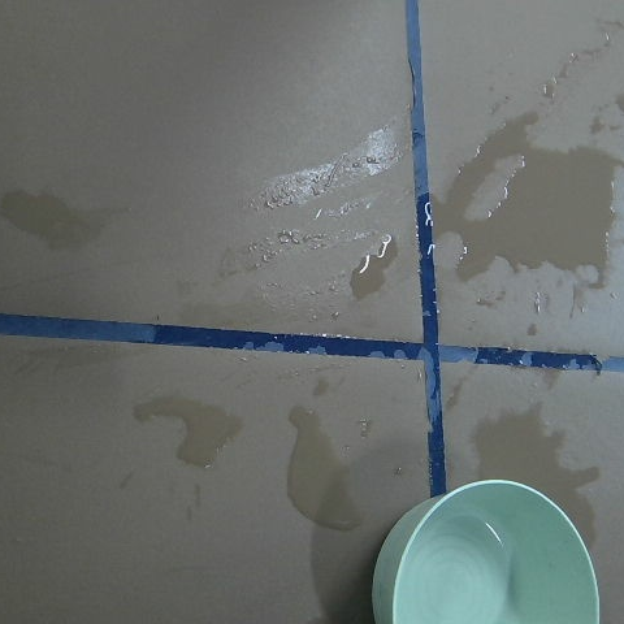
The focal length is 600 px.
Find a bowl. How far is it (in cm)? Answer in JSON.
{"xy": [486, 553], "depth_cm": 33.5}
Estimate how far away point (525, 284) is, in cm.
39.1
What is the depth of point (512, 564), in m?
0.336
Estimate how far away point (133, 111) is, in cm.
32.7
